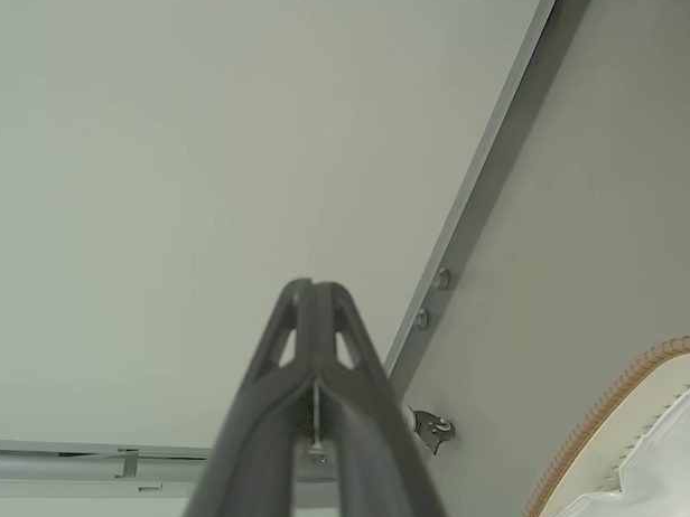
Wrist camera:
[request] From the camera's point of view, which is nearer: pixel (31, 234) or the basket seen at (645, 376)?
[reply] It's the basket seen at (645, 376).
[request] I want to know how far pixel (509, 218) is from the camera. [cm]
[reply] It's about 87.3 cm away.
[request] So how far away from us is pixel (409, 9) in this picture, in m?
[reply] Looks like 0.704 m.
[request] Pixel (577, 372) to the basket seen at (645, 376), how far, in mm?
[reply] My estimate is 275 mm.
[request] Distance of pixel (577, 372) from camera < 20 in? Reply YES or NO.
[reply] NO
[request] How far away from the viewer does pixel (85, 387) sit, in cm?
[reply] The camera is 89.4 cm from pixel (85, 387).
